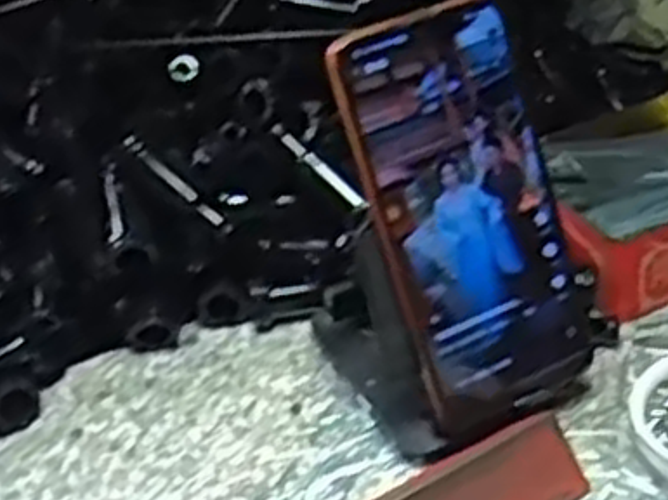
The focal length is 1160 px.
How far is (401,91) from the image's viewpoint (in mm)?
454

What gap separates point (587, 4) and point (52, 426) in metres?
0.473

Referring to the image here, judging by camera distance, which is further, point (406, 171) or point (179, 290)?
point (179, 290)

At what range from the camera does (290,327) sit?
57.6cm

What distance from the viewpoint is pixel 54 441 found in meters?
0.534

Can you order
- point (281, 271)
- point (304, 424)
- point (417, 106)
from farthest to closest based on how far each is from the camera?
point (281, 271)
point (304, 424)
point (417, 106)

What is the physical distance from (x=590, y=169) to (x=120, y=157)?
0.767 ft

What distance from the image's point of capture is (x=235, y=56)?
1.990ft

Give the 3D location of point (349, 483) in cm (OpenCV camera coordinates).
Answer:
(0.7, 9.8, 49.0)

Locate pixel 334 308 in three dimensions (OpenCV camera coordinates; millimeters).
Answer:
(0, 28, 559)

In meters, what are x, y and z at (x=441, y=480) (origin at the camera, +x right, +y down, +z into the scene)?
(0.043, 0.092, 0.465)

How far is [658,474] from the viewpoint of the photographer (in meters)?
0.462

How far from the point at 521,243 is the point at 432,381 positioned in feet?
0.222

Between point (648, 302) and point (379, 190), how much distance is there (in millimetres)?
167

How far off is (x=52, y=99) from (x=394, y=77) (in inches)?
8.55

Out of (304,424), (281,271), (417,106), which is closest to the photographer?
(417,106)

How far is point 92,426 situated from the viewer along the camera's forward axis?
539 millimetres

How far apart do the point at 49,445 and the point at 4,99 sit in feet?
0.615

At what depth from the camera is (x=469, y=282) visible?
0.472 meters

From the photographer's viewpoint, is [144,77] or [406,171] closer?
[406,171]

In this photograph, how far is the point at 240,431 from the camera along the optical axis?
525 mm

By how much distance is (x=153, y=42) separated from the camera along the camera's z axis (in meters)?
0.618

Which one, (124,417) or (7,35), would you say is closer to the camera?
(124,417)
